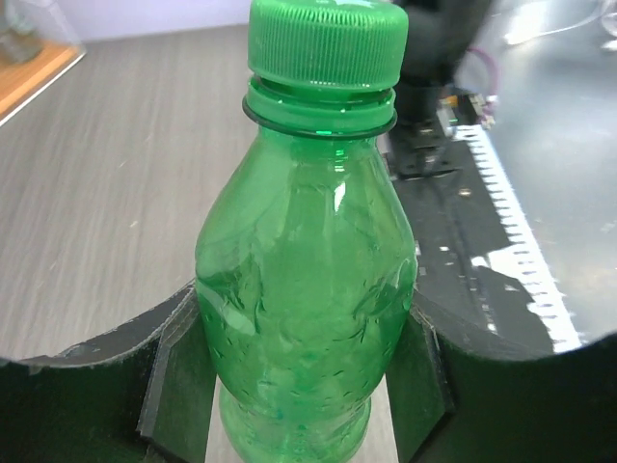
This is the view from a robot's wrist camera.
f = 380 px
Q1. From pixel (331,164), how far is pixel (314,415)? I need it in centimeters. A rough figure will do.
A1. 7 centimeters

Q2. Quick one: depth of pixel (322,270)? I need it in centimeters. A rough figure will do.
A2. 9 centimeters

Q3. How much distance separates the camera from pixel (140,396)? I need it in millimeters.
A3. 70 millimeters

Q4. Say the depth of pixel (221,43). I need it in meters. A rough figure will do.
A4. 0.59 meters

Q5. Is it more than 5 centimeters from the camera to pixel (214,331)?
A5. yes

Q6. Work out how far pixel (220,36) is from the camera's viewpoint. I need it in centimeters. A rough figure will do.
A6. 60 centimeters

